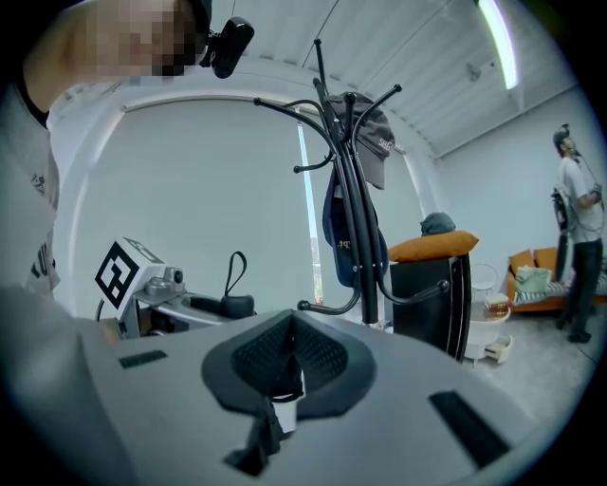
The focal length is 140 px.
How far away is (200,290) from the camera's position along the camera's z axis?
618 millimetres

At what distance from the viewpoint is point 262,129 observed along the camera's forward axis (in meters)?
0.884

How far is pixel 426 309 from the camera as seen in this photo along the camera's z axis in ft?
1.809

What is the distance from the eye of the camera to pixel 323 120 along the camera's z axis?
1.011 ft

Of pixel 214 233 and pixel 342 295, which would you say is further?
pixel 342 295

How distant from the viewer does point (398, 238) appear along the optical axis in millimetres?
1233

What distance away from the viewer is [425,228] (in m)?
0.674

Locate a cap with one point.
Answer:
(375, 139)

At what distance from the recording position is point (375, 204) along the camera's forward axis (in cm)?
117.6

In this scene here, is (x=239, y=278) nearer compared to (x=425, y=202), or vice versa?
(x=239, y=278)

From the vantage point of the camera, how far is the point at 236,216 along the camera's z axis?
74.3 centimetres

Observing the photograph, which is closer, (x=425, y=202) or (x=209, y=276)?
(x=209, y=276)

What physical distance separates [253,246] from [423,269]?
0.899m

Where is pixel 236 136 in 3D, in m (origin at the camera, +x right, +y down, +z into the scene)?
(-0.444, -0.731, 0.809)

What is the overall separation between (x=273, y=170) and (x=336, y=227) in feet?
2.505

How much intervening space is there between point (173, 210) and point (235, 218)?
36.2cm

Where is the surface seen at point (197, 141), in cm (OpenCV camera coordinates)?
(-67.9, -65.9, 70.7)

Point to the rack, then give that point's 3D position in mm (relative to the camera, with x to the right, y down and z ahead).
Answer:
(358, 219), at (105, -40, 247)

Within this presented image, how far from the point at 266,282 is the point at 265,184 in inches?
22.70
